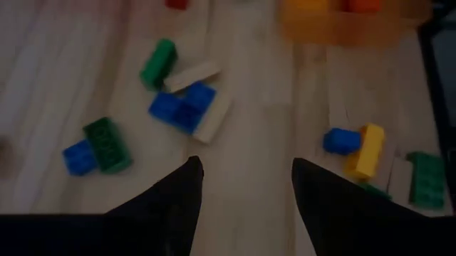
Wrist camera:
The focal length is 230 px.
Prompt: Distance from the jaw tips to the wooden block at 206,70 along the approach axis? Use a full sentence.
Response: For the fingertips to be even with the wooden block at 206,70, the arm must advance 223mm.

Prompt: how far is the wooden block at 206,70 off the gripper line vertically in the hand cam
Use a full sentence.
Response: For the arm to point straight at the wooden block at 206,70, its up/down shift in the gripper's own frame is 25mm up.

Prompt: Does the green studded brick at 426,196 appear on the left or right relative to the tool tip? Use a full sentence.
Response: The lateral correction needed for the green studded brick at 426,196 is to the right.

Prompt: How far are the fingers' ends from the small blue brick at 340,139? Use a full sentence.
Response: Right now, the small blue brick at 340,139 is 201mm from the gripper tips.

Prompt: After going 99mm forward, am I still short of the green studded brick at 426,196?
Response: yes

Prompt: What's the left-right separation from the fingertips to the wooden block at 206,70? Use a full sentence.
Response: Measured sideways from the fingers, the position of the wooden block at 206,70 is 41mm left.

